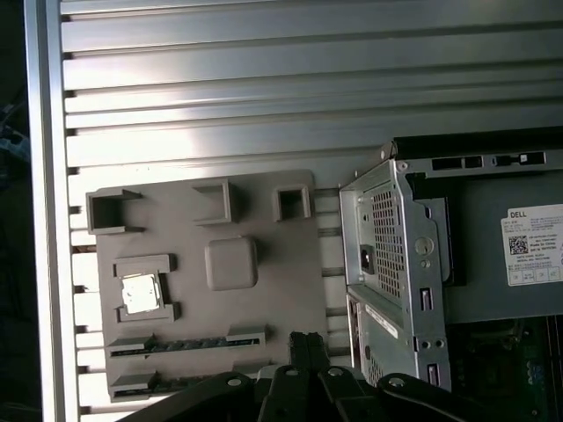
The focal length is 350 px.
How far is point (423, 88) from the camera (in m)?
0.356
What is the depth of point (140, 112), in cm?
35.3
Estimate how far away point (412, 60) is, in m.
0.357
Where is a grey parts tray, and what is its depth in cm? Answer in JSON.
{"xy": [223, 252], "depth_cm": 20.2}
